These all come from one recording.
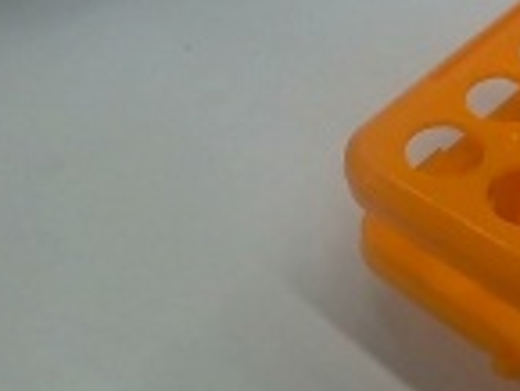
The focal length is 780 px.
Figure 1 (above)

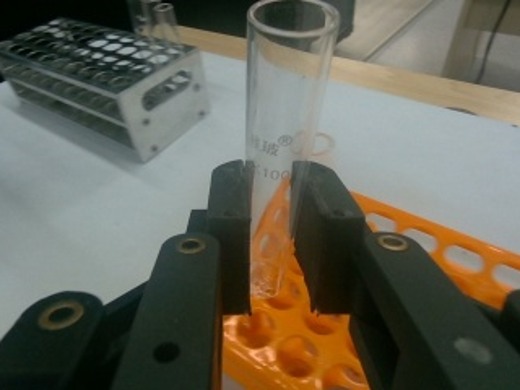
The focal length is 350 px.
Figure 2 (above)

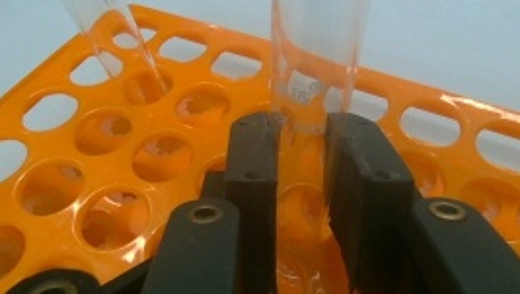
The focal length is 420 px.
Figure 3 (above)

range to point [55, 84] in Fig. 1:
29 cm
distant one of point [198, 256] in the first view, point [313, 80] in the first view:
point [313, 80] in the first view
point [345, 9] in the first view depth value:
30 cm
